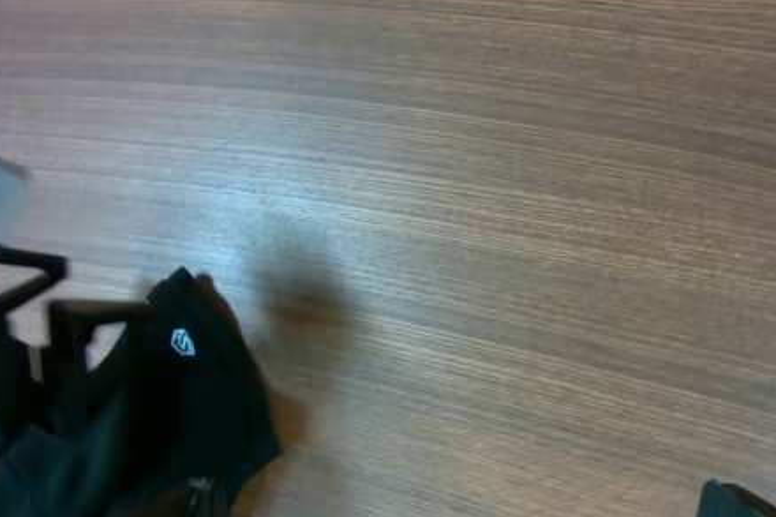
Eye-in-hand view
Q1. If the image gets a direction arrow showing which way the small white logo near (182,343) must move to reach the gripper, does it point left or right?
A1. Right.

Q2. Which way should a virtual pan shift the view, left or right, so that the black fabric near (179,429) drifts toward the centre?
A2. Left.

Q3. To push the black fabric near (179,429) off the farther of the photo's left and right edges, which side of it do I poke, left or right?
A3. Left.

